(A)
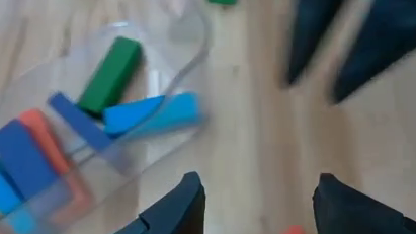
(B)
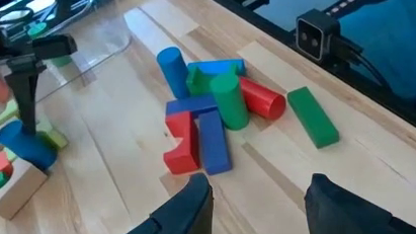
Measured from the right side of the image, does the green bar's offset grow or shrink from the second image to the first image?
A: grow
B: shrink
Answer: A
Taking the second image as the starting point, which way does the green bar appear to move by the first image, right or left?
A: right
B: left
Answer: B
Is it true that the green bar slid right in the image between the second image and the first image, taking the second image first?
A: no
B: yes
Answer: A
